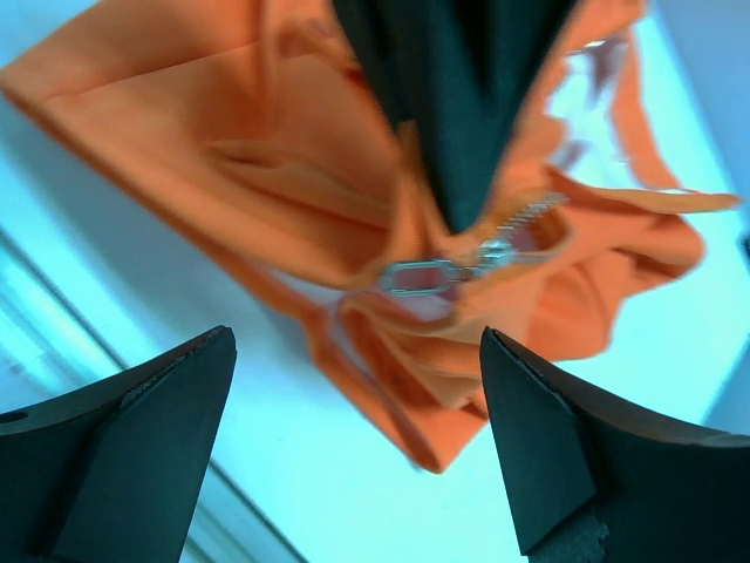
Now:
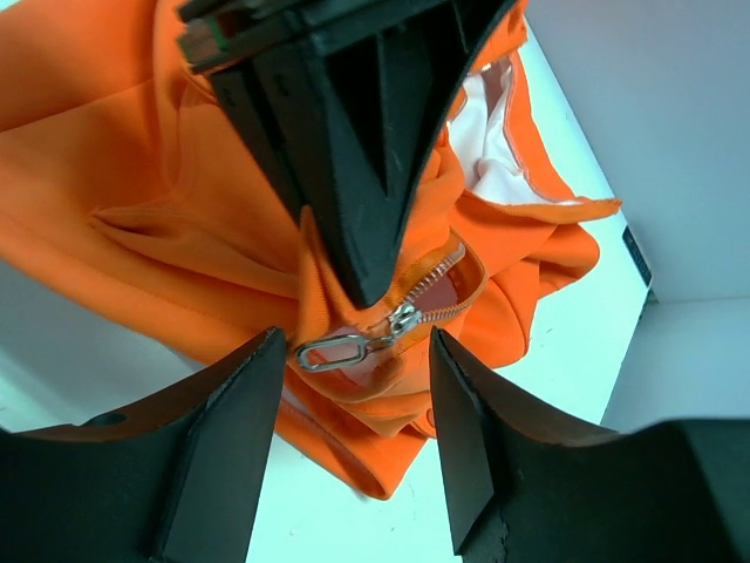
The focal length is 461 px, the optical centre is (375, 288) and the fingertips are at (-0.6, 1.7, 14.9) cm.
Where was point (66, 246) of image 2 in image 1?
[181, 171]
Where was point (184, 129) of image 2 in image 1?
[289, 78]
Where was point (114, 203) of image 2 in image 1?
[225, 137]
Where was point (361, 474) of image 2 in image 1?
[416, 443]
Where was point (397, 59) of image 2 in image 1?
out of view
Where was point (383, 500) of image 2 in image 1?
[437, 473]
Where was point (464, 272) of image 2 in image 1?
[551, 232]
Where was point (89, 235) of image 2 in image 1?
[201, 163]
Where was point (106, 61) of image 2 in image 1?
[224, 20]
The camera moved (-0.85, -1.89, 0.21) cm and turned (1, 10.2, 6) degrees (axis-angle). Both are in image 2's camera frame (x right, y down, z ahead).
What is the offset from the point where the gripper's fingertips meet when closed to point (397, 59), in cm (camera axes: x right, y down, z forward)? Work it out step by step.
Same point in image 1: out of view, so can't triangulate
Estimated depth ~ 13.0 cm
Right of the camera = (x - centre x) * depth / focal length = (397 - 375) * 13.0 / 461 = 0.6 cm
Down from the camera = (y - centre y) * depth / focal length = (59 - 288) * 13.0 / 461 = -6.5 cm
From the fingertips = (right, down, depth) - fingertips = (0.6, -6.5, 13.0) - (-0.6, 1.7, 14.9) = (1.2, -8.2, -1.9) cm
Between the fingers? no
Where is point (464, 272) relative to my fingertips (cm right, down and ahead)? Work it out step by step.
Same point in image 1: (551, 232)
Lens distortion: small
With the camera's turn undone = (551, 232) rotated by (-1, -10.2, -6) degrees = (456, 230)
Disparity in y = 230 - 272 = -42 px
Pixels from centre = 230 - 288 = -58 px
Depth = (focal length * move down - pixels from centre * move ahead) / disparity = (461 * (-1.89) - (-58) * 0.21) / (-42) = (-871.29 - (-12.18)) / (-42) = -859.11 / (-42) = 20.5 cm
Right of the camera = (x - centre x) * depth / focal length = (464 - 375) * 20.5 / 461 = 4.0 cm
Down from the camera = (y - centre y) * depth / focal length = (272 - 288) * 20.5 / 461 = -0.7 cm
From the fingertips = (right, down, depth) - fingertips = (4.0, -0.7, 20.5) - (-0.6, 1.7, 14.9) = (4.6, -2.4, 5.6) cm
Between the fingers? no
